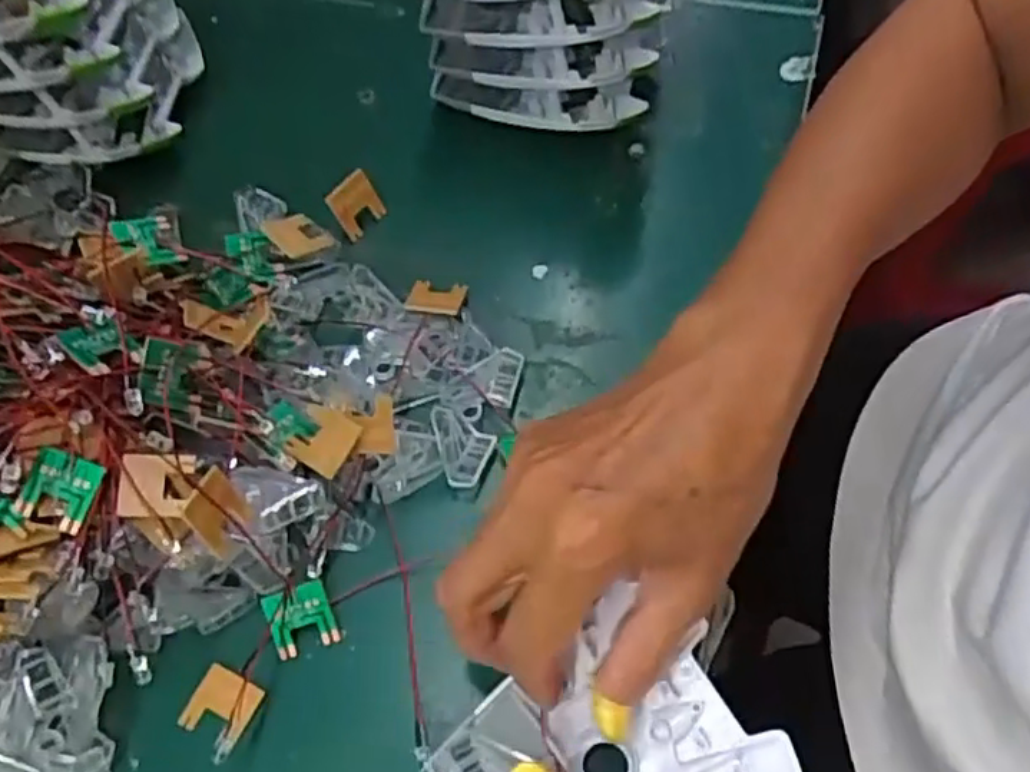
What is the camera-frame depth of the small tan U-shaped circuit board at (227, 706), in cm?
33.7
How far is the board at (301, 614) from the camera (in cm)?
34.5
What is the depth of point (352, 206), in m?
0.430
